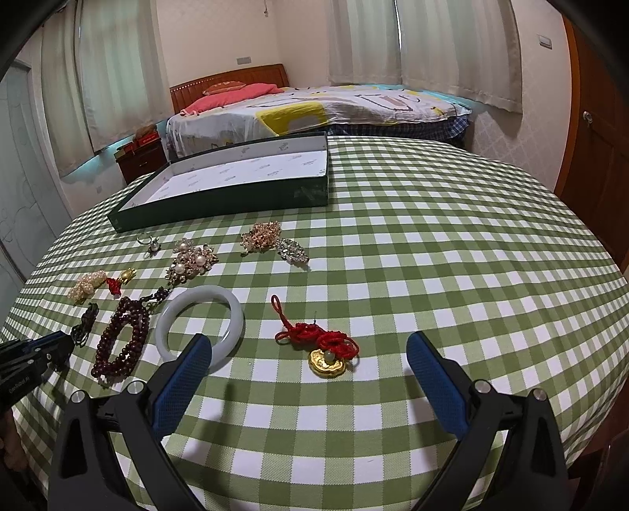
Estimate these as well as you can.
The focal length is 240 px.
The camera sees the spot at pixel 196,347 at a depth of 9 centimeters.
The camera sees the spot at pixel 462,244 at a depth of 19 centimeters.
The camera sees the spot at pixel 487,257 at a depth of 17 centimeters.
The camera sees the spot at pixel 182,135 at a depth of 130 centimeters.
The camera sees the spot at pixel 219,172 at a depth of 38 centimeters.
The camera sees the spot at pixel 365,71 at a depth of 137 centimeters.
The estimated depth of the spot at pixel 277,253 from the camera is 20 centimeters.
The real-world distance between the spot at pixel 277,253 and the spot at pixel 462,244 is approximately 17 centimeters.
